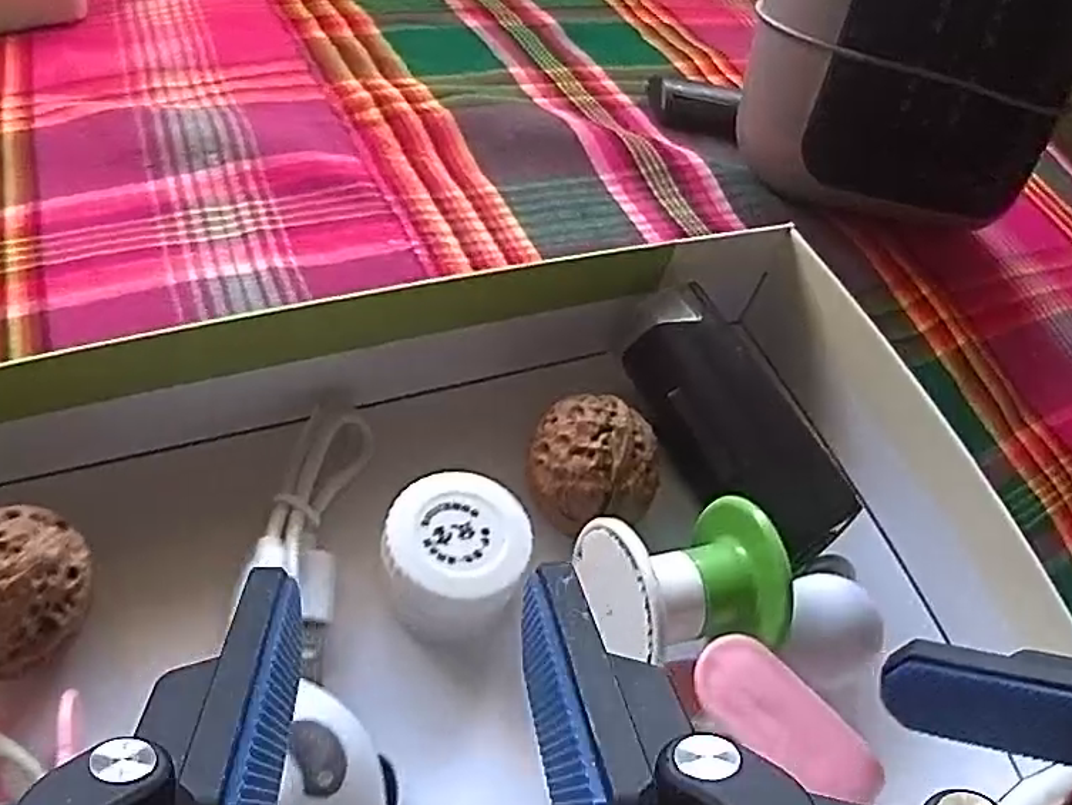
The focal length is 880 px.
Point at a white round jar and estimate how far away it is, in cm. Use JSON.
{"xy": [457, 549], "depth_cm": 15.4}
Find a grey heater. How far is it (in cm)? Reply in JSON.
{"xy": [928, 56], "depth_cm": 21.5}
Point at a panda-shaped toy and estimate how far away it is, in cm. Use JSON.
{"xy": [322, 801], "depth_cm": 12.3}
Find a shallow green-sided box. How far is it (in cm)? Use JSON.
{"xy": [181, 368], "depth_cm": 16.4}
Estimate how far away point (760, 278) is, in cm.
21.3
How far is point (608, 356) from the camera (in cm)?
21.0
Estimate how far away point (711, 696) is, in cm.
13.3
